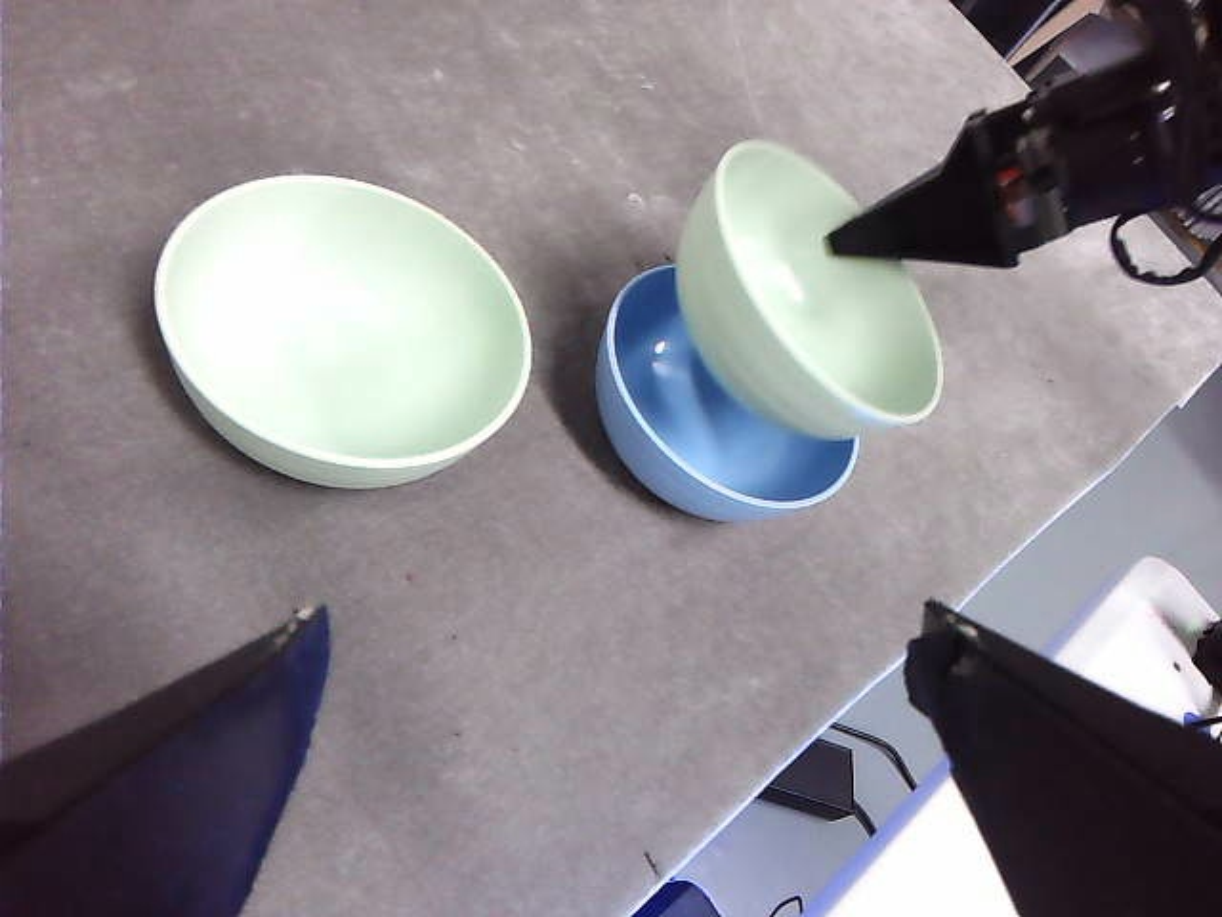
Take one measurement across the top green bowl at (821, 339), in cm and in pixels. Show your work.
Real size ~ 12.3 cm
Edges: (708, 181), (884, 426)
Size in the image = sqrt((884 - 708)**2 + (426 - 181)**2) = 302 px
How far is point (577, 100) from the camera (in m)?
0.561
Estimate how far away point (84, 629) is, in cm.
28.6
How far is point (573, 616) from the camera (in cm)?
36.8
